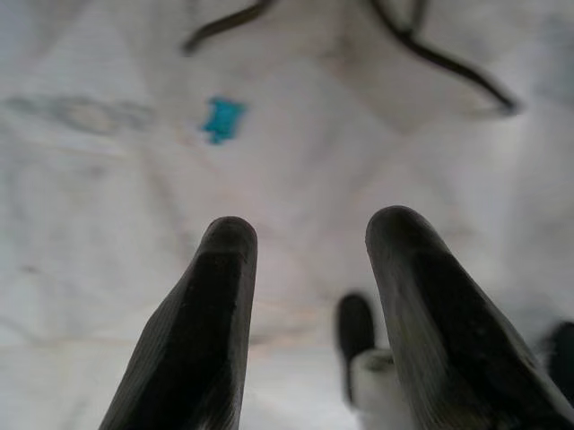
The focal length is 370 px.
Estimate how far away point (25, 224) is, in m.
0.791
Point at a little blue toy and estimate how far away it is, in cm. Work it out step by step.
Position in the image: (221, 125)
Edge pixels: (215, 144), (228, 100)
Size in pixels = √((228 − 215)² + (144 − 100)²) = 46 px
Physical size ≈ 9.2 cm
Distance from the camera = focal length × physical size ÷ size in pixels = 370 × 9.2 ÷ 46 = 74.0 cm
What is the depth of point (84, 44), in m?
0.795
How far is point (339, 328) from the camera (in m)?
0.589
